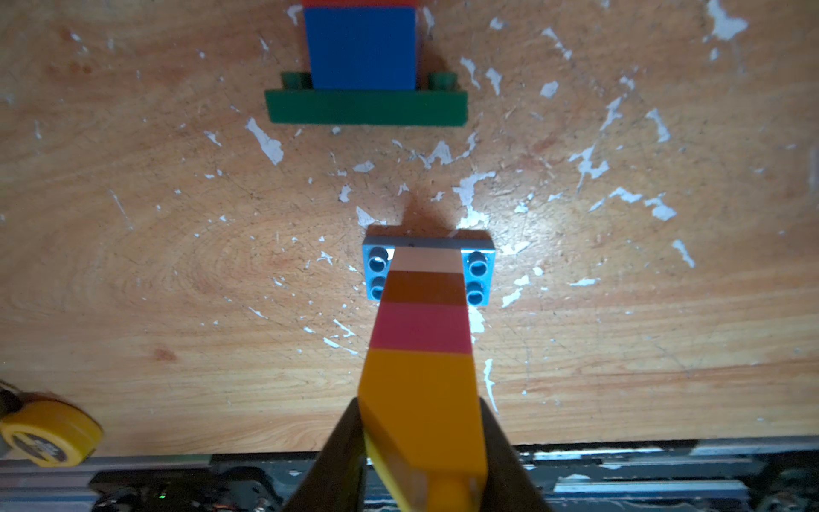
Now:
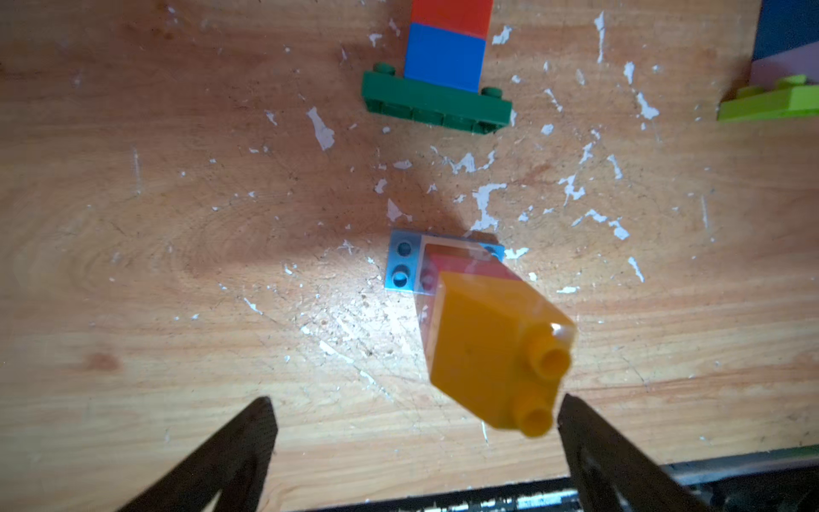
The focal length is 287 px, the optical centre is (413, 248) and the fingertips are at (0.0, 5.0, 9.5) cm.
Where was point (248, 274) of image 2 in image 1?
[245, 288]
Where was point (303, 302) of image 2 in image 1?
[300, 308]
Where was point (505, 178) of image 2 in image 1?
[493, 165]
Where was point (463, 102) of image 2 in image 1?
[394, 106]
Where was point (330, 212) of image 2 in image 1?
[301, 227]
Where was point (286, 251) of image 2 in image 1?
[270, 266]
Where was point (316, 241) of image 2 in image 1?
[295, 255]
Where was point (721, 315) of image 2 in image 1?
[812, 299]
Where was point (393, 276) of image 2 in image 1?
[373, 288]
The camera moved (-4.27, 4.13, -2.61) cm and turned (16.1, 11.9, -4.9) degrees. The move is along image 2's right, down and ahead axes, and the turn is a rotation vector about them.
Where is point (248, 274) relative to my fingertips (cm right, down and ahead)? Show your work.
Same point in image 1: (245, 288)
Lens distortion: small
Corrected for the turn = (245, 288) rotated by (-16.1, -11.9, 4.9) degrees = (124, 370)
Shift in x = 124 - 248 = -124 px
Pixels from centre = 124 - 413 = -289 px
Depth = (focal length * move right - pixels from centre * move ahead) / shift = (287 * (-4.27) - (-289) * (-2.61)) / (-124) = (-1225.49 - 754.29) / (-124) = -1979.78 / (-124) = 16.0 cm
Right of the camera = (x - centre x) * depth / focal length = (248 - 413) * 16.0 / 287 = -9.2 cm
Down from the camera = (y - centre y) * depth / focal length = (274 - 248) * 16.0 / 287 = 1.4 cm
Offset = (right, down, depth) - fingertips = (-9.2, 1.4, 16.0) - (0.0, 5.0, 9.5) = (-9.2, -3.6, 6.5) cm
Between the fingers? no
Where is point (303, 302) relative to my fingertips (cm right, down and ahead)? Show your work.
Same point in image 1: (300, 308)
Lens distortion: small
Corrected for the turn = (300, 308) rotated by (-16.1, -11.9, 4.9) degrees = (195, 398)
Shift in x = 195 - 303 = -108 px
Pixels from centre = 195 - 413 = -218 px
Depth = (focal length * move right - pixels from centre * move ahead) / shift = (287 * (-4.27) - (-218) * (-2.61)) / (-108) = (-1225.49 - 568.98) / (-108) = -1794.47 / (-108) = 16.6 cm
Right of the camera = (x - centre x) * depth / focal length = (303 - 413) * 16.6 / 287 = -6.4 cm
Down from the camera = (y - centre y) * depth / focal length = (302 - 248) * 16.6 / 287 = 3.1 cm
Offset = (right, down, depth) - fingertips = (-6.4, 3.1, 16.6) - (0.0, 5.0, 9.5) = (-6.4, -1.9, 7.1) cm
Between the fingers? no
